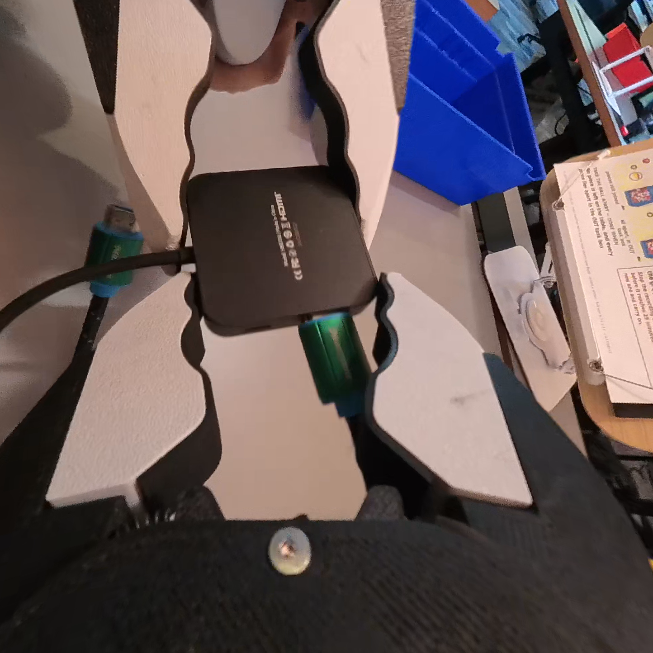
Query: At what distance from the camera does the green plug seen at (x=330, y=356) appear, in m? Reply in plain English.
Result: Estimated at 0.119 m.
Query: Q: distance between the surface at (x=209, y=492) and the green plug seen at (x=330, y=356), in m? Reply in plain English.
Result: Just about 0.064 m.
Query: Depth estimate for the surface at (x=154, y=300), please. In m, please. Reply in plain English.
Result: 0.102 m, roughly.
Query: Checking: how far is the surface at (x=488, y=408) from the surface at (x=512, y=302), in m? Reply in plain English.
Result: Close to 0.520 m.
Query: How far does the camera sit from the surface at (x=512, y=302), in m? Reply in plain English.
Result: Looks like 0.547 m.
